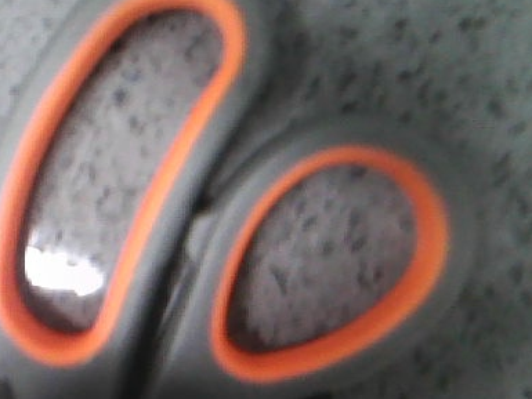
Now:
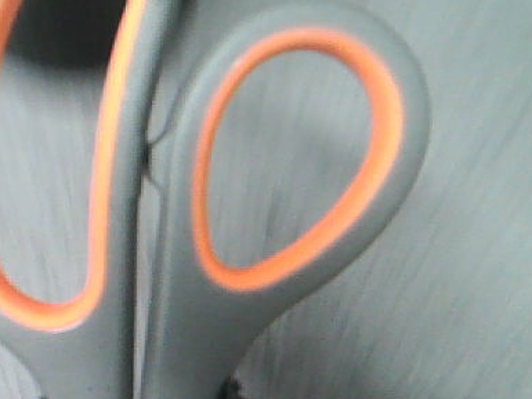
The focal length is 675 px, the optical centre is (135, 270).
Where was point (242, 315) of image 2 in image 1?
moved
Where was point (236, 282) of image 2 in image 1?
moved
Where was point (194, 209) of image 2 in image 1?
moved
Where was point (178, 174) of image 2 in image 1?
moved
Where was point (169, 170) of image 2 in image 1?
moved
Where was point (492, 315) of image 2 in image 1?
out of view
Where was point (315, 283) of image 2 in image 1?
moved
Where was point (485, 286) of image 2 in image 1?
out of view
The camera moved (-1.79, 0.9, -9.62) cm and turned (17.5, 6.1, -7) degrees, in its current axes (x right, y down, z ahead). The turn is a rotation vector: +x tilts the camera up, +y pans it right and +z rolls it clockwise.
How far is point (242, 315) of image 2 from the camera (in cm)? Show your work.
Match in image 1: it moved, so can't triangulate
Estimated depth ≈ 10.4 cm
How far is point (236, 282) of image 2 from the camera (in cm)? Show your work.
Match in image 1: it moved, so can't triangulate
Estimated depth ≈ 10.3 cm
